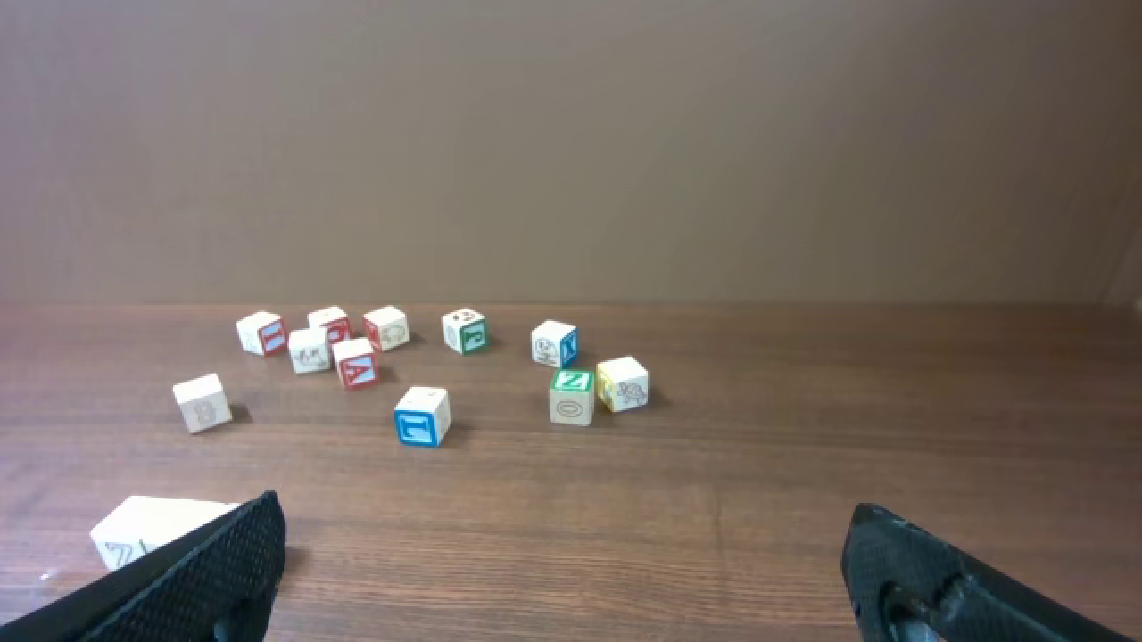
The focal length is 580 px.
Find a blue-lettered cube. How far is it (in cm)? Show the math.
Location: (557, 336)
Opposite edges: (532, 343), (577, 343)
Apparent size = 577 - 532 = 45 px
True size ~ 4.0 cm
Depth = focal length * true size / apparent size = 580 * 4.0 / 45 = 51.6 cm
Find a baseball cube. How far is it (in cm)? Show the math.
Location: (200, 395)
Opposite edges: (194, 380), (210, 427)
Apparent size = sqrt((210 - 194)**2 + (427 - 380)**2) = 50 px
True size ~ 3.9 cm
Depth = focal length * true size / apparent size = 580 * 3.9 / 50 = 45.2 cm
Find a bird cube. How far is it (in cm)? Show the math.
Location: (422, 416)
Opposite edges: (422, 387), (422, 444)
Apparent size = 444 - 387 = 57 px
True size ~ 4.1 cm
Depth = focal length * true size / apparent size = 580 * 4.1 / 57 = 41.7 cm
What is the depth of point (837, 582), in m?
0.304
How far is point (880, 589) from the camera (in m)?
0.084
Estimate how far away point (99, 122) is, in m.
0.591
